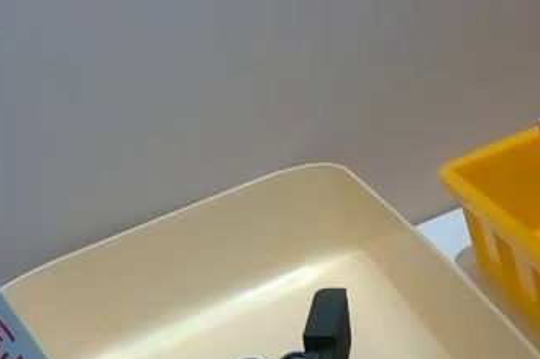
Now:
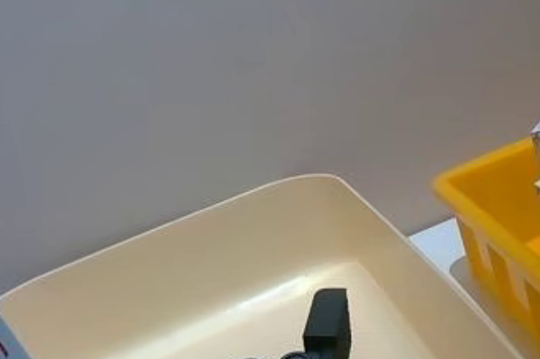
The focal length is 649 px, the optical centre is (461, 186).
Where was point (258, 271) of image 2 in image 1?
[263, 260]
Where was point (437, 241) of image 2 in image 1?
[445, 230]
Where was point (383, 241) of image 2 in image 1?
[389, 231]
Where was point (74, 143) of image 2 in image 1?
[79, 131]
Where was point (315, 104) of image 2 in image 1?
[321, 92]
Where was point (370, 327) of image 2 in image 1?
[376, 316]
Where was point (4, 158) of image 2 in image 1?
[9, 146]
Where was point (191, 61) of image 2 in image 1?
[196, 49]
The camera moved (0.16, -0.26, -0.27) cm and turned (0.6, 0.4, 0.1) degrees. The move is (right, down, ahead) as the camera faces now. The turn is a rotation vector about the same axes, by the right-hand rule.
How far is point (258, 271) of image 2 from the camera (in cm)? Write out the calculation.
In image 1: (263, 260)
Lens distortion: small
Corrected for the turn = (263, 260) rotated by (-0.6, -0.4, -0.1) degrees = (258, 267)
Parallax in y = 267 - 271 = -4 px, too small to triangulate
Estimated depth ≈ 46.9 cm
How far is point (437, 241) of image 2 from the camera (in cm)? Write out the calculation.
In image 1: (445, 230)
Lens distortion: small
Corrected for the turn = (445, 230) rotated by (-0.6, -0.4, -0.1) degrees = (441, 237)
Parallax in x = 441 - 437 = 4 px, too small to triangulate
Estimated depth ≈ 49.9 cm
